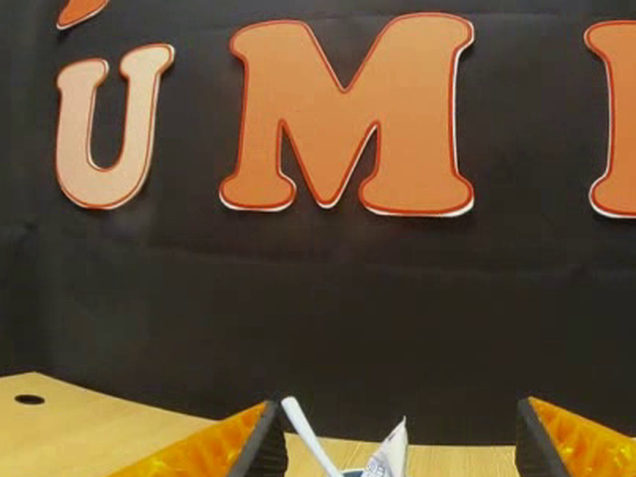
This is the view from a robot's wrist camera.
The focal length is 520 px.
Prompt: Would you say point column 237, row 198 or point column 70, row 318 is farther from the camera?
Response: point column 70, row 318

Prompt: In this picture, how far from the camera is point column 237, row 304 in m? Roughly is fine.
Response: 0.72

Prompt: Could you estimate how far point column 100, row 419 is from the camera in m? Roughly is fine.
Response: 0.65

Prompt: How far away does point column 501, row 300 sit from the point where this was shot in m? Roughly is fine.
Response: 0.58

